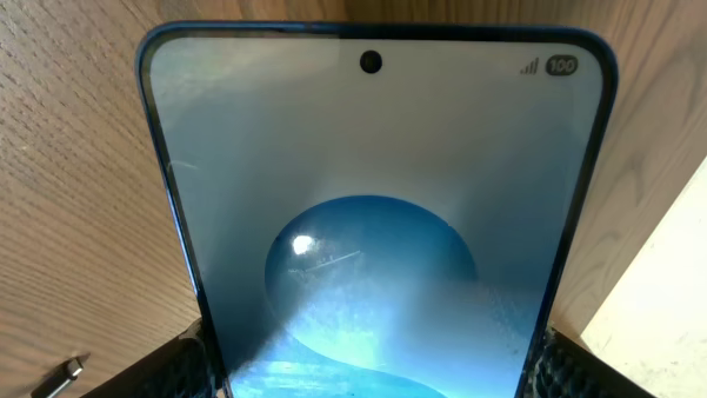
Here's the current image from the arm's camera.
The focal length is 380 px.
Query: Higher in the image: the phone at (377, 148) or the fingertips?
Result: the phone at (377, 148)
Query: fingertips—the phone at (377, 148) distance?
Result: 2 in
